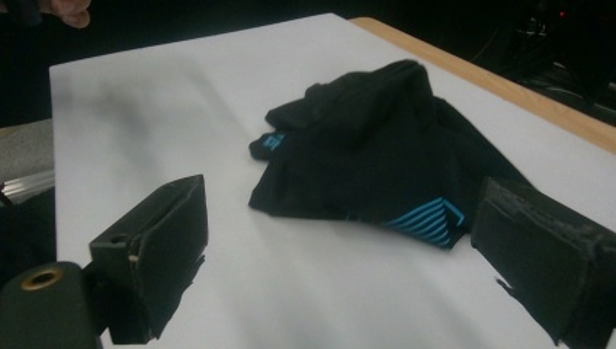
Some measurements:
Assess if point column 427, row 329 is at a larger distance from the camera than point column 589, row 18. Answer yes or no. No.
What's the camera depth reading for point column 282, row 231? 26 cm.
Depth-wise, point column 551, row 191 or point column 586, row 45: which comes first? Point column 551, row 191.
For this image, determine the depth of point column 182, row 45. 53 cm.
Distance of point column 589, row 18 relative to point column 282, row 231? 188 cm.
